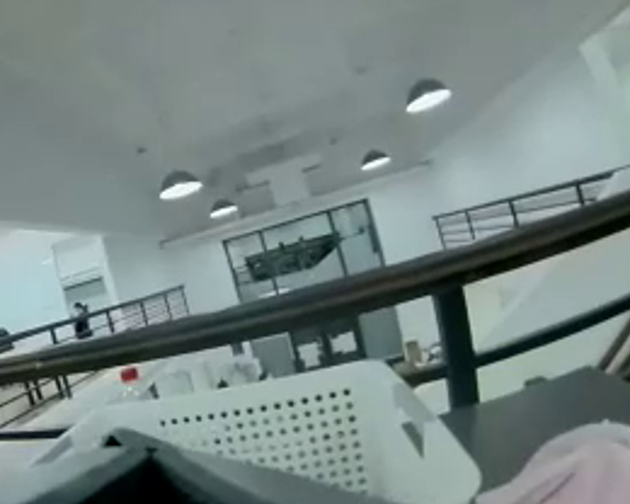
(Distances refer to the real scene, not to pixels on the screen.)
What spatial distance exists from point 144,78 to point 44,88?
1.107 meters

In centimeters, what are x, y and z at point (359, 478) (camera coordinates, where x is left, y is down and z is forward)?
(-6.8, 25.8, 40.9)

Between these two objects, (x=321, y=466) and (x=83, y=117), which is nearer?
(x=321, y=466)

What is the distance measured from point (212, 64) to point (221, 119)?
1.111 meters

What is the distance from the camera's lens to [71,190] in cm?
357.9

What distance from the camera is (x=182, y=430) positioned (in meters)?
0.396

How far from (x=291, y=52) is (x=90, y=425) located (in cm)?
464.1

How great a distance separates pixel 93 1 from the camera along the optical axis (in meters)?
2.358

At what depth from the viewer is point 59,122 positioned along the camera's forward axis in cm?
329.9

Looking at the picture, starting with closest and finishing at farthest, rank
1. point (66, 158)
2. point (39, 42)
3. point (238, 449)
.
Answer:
point (238, 449) < point (39, 42) < point (66, 158)

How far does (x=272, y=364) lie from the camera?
7808 mm

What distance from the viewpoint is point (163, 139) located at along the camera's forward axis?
15.385ft

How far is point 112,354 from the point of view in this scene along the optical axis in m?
0.726

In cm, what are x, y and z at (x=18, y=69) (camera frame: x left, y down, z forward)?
(248.8, -176.5, 236.3)

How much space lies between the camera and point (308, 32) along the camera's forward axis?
3.996 m

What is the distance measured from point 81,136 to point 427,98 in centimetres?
408.8

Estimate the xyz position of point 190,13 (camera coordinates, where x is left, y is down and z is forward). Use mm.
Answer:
(1015, -2337, 3086)

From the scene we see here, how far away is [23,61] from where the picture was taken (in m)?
2.364

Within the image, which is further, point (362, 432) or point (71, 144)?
point (71, 144)

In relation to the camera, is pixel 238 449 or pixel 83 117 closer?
pixel 238 449

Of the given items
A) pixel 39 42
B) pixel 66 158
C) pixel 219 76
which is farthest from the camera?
pixel 219 76

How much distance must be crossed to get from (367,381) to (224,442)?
7.05 inches

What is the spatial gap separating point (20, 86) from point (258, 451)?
3.893m
